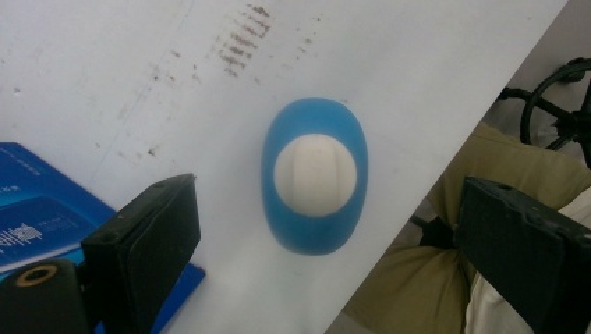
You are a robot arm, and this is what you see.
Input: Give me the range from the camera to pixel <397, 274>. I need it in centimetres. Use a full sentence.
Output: The depth of pixel <397, 274> is 45.6 centimeters.
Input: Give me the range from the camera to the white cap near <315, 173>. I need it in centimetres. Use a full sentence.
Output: The depth of the white cap near <315, 173> is 11.2 centimeters.
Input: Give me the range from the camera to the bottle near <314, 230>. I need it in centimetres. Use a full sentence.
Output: The depth of the bottle near <314, 230> is 13.8 centimeters.
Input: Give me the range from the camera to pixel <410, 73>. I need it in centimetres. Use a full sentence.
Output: The depth of pixel <410, 73> is 29.6 centimeters.
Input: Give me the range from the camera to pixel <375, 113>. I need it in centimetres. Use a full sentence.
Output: The depth of pixel <375, 113> is 30.1 centimeters.
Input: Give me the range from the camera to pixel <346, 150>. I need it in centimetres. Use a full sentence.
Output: The depth of pixel <346, 150> is 11.6 centimeters.
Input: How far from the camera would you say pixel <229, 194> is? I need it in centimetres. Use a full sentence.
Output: The camera depth at pixel <229, 194> is 31.4 centimeters.
